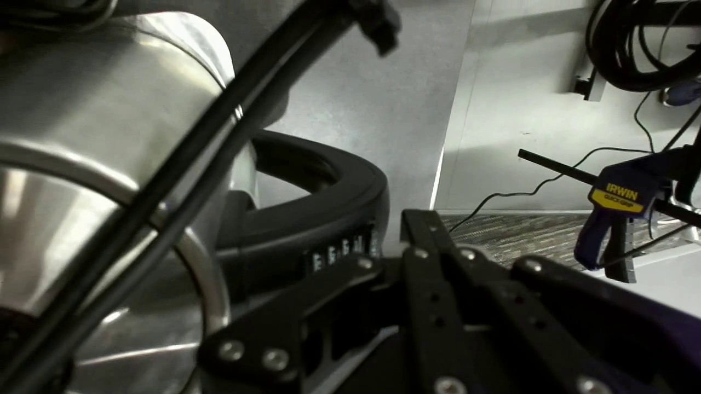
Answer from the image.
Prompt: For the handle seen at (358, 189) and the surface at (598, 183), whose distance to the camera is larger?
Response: The surface at (598, 183).

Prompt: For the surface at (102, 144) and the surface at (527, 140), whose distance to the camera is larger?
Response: The surface at (527, 140).

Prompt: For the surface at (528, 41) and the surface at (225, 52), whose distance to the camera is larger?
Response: The surface at (528, 41).

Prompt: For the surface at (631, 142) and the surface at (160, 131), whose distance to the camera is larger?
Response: The surface at (631, 142).

